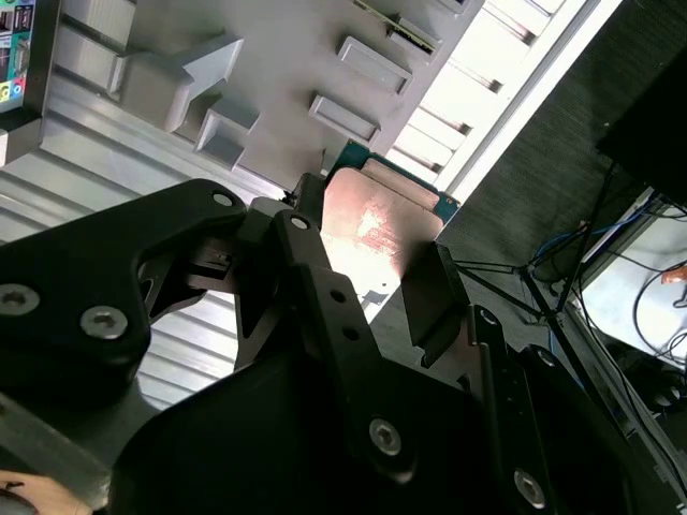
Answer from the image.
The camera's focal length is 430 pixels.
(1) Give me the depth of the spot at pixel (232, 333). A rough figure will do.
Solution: ~49 cm
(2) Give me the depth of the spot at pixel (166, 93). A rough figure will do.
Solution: ~20 cm
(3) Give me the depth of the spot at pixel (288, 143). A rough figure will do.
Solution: ~36 cm
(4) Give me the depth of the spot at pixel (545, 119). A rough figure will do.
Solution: ~115 cm
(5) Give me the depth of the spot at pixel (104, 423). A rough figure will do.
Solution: ~6 cm
